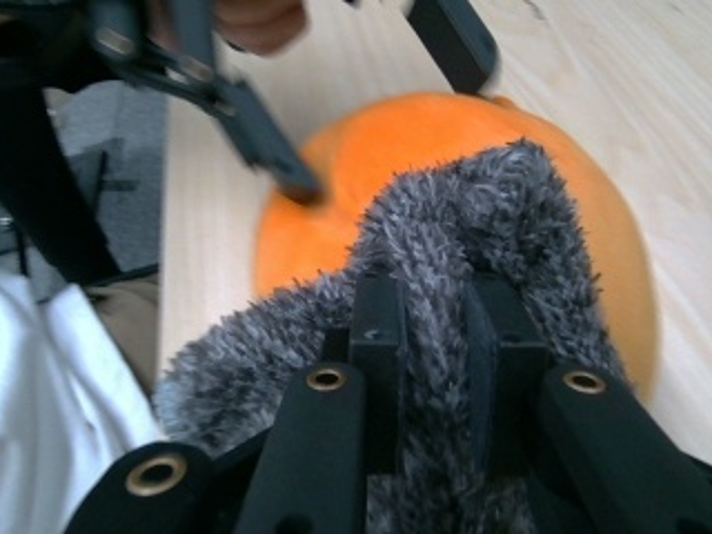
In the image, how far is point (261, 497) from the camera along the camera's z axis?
0.049 meters

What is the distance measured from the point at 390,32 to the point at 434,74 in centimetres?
6.2

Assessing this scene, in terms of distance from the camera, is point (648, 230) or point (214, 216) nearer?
point (648, 230)

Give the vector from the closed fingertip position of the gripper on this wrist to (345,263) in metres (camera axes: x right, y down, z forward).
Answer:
(-0.016, -0.009, 0.005)

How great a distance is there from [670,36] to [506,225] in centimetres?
29.5

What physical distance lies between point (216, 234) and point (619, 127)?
0.226 m

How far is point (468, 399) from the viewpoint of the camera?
3.38 inches

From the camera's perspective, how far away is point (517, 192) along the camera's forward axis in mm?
92

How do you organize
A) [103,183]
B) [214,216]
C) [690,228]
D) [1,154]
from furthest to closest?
1. [103,183]
2. [1,154]
3. [214,216]
4. [690,228]

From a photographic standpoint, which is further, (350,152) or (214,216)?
(214,216)

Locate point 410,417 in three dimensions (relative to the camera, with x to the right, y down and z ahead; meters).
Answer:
(0.010, 0.027, 0.086)

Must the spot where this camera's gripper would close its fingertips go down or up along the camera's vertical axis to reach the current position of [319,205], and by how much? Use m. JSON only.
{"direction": "up", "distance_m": 0.026}

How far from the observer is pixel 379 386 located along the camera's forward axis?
0.075 metres

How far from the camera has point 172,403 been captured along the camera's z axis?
10.0cm

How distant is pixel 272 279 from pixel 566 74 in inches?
9.70

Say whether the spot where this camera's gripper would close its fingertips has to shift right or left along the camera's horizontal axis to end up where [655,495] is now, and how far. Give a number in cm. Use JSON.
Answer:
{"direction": "right", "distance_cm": 1.7}

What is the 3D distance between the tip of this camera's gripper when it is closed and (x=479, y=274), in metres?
0.021

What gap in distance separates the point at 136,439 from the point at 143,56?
8.92 inches

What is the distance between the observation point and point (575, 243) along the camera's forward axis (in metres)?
0.094

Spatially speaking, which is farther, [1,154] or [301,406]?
[1,154]

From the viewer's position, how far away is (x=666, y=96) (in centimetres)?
26.4

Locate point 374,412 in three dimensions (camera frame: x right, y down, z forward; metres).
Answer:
(0.003, 0.023, 0.076)

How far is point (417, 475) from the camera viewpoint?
84 mm

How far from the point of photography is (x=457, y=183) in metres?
0.100

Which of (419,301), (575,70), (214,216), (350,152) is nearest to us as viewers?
(419,301)

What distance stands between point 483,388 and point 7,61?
0.349 m

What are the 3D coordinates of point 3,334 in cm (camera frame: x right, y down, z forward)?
(-20.3, 3.9, 28.6)
